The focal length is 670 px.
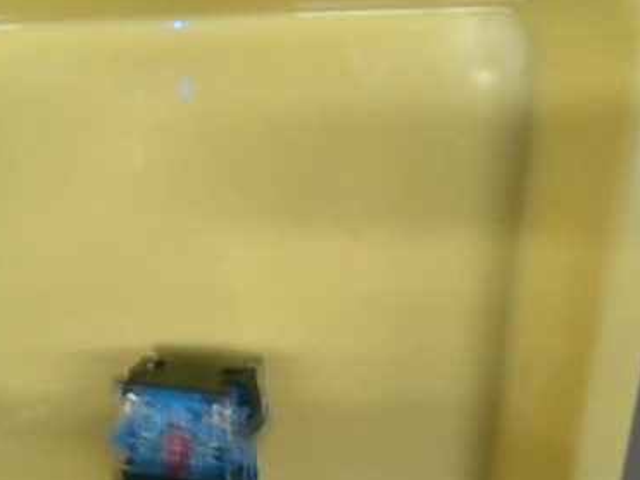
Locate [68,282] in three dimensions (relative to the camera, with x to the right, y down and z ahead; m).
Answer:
(-0.070, 0.012, 0.179)

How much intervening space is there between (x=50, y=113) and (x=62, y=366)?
0.07 m

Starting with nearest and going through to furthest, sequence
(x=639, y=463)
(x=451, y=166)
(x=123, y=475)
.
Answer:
1. (x=123, y=475)
2. (x=451, y=166)
3. (x=639, y=463)

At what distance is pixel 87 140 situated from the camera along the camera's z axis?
171 mm

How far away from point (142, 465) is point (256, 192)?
0.08 m

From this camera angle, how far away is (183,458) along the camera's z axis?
16.4 centimetres

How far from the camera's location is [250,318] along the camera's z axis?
191 mm

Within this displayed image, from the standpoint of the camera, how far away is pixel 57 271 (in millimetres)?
178

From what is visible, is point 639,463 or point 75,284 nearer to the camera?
point 75,284

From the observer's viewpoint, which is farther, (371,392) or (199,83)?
(371,392)

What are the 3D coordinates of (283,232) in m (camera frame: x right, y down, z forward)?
(-0.010, -0.002, 0.186)

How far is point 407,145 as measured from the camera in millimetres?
186

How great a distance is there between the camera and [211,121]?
17.5cm

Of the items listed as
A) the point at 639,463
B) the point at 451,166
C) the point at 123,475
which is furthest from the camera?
the point at 639,463

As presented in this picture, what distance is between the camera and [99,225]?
0.18m

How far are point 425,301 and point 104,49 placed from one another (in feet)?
0.37

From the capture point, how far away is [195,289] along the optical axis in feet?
0.61

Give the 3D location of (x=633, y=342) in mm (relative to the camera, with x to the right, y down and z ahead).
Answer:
(81, 27, 182)

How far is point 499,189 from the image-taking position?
0.19 metres

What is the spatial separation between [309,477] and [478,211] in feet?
0.32

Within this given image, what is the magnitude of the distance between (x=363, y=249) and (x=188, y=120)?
60 millimetres

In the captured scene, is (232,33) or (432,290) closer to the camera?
(232,33)

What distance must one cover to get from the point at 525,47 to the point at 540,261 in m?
0.06
